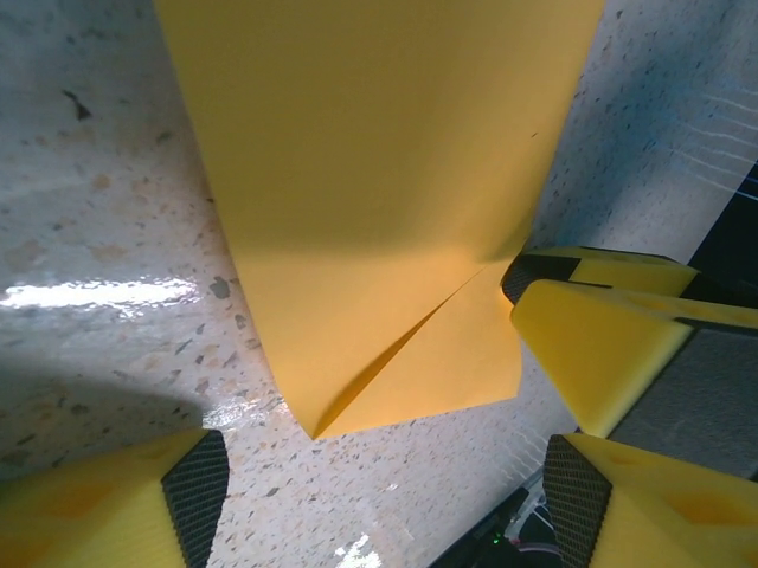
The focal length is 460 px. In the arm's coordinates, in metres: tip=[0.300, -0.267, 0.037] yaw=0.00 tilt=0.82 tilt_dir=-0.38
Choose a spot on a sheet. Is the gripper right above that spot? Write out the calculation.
Sheet: at (379, 178)
Spot straight below the gripper: (310, 381)
Gap right in the image ≈ 0.022 m
Gap up in the image ≈ 0.044 m
Image right, in the arm's axes = (cos(yaw), sin(yaw)) = (cos(0.00), sin(0.00)) = (1.000, 0.000)
Image up, in the arm's axes = (-sin(yaw), cos(yaw)) = (0.000, 1.000)
Move = gap right × image right + gap up × image up = 0.022 × (1.000, 0.000) + 0.044 × (0.000, 1.000) = (0.022, 0.044) m
Target = tip + move = (0.300, -0.267) + (0.022, 0.044) = (0.322, -0.223) m
Distance to move = √(0.022² + 0.044²) = 0.049 m
Lined up (within 0.02 m)? 0.049 ≥ 0.02, so no
